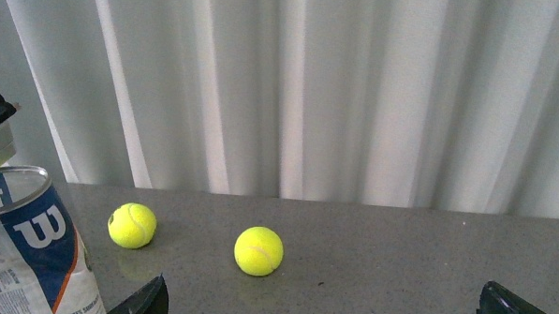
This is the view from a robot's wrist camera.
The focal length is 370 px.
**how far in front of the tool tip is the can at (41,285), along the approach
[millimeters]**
135 millimeters

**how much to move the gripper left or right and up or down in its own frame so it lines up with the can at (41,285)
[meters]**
0.194 meters to the left, 0.122 meters down

